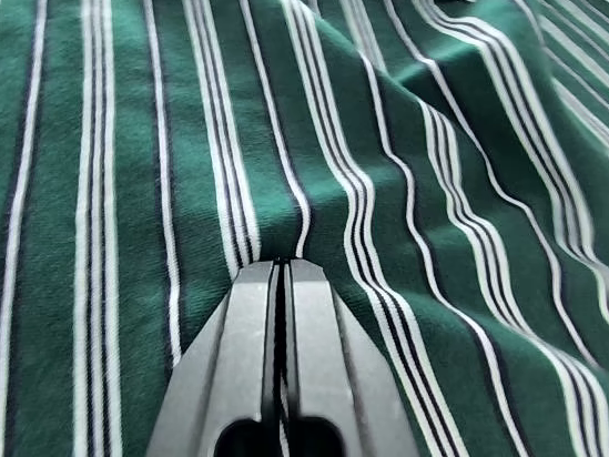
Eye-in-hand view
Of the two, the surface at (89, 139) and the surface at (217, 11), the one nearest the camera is the surface at (89, 139).
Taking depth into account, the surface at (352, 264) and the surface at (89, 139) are 0.093 m apart.
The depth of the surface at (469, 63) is 0.152 m.
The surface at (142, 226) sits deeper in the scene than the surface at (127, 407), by 0.020 m.
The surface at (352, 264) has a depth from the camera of 0.115 m.
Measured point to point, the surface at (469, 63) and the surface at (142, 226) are 0.148 m apart.
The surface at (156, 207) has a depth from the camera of 0.100 m.
